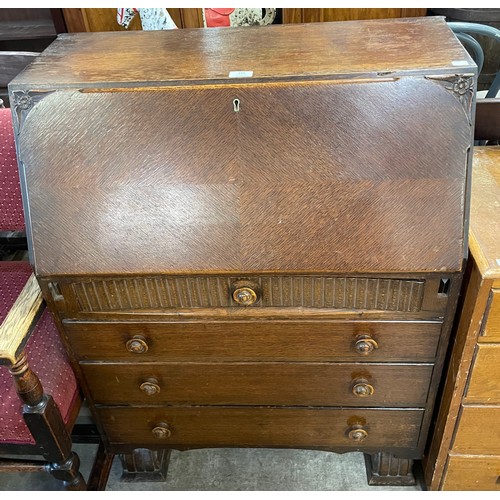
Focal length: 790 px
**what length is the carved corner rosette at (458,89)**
About 0.09 m.

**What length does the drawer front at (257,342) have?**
About 0.68 m.

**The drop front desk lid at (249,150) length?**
About 0.74 m.

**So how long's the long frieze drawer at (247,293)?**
About 0.69 m.

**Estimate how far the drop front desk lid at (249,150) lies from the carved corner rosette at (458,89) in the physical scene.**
About 0.35 m.

